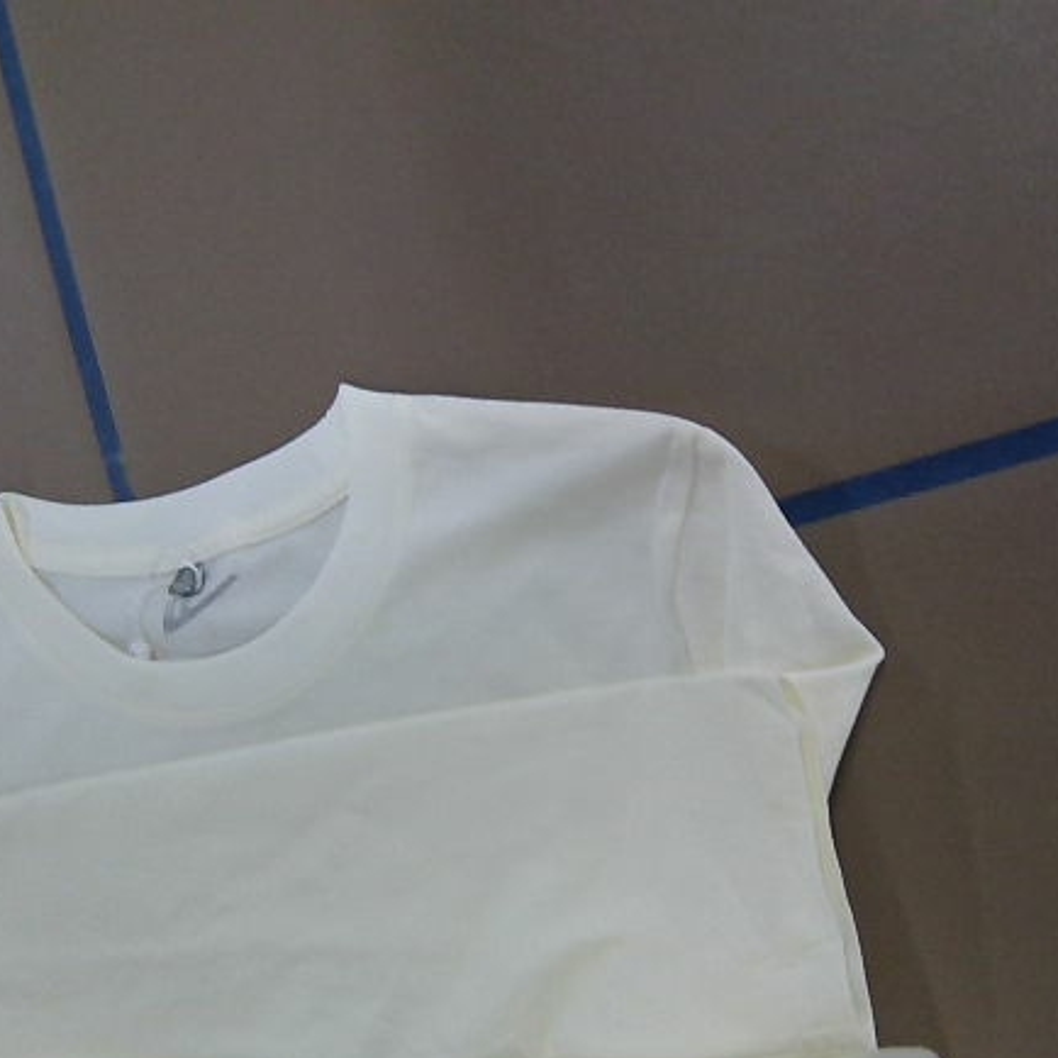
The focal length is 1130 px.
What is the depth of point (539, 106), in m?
0.368
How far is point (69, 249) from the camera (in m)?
0.436
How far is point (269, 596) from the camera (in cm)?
41.1
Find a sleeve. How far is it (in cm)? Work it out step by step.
Location: (756, 603)
Edge pixels: (693, 657), (818, 568)
Size in pixels = √((818 − 693)² + (657 − 568)²) = 153 px
True size ≈ 4.9 cm
Distance from the camera = focal length × true size / size in pixels = 1130 × 4.9 / 153 = 36.2 cm
